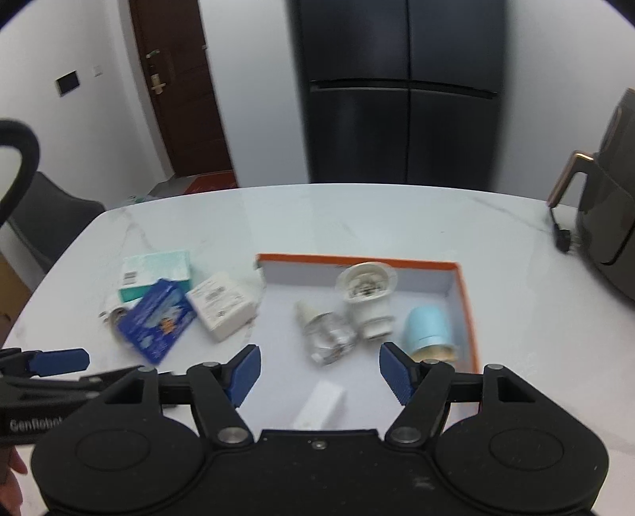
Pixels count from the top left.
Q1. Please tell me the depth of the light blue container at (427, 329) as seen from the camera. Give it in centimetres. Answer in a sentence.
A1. From the lens, the light blue container at (427, 329) is about 24.8cm away.

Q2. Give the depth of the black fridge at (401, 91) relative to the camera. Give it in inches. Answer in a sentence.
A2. Measured from the camera, the black fridge at (401, 91) is 38.3in away.

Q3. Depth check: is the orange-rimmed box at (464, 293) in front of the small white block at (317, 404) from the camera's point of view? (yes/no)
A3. no

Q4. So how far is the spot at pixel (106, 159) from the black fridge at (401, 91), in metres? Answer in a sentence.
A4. A string stretched from the spot at pixel (106, 159) to the black fridge at (401, 91) would measure 1.899m.

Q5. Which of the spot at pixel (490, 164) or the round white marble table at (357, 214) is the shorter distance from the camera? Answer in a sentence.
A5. Of the spot at pixel (490, 164) and the round white marble table at (357, 214), the one in front from the camera's view is the round white marble table at (357, 214).

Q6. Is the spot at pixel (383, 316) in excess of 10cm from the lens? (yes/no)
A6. yes

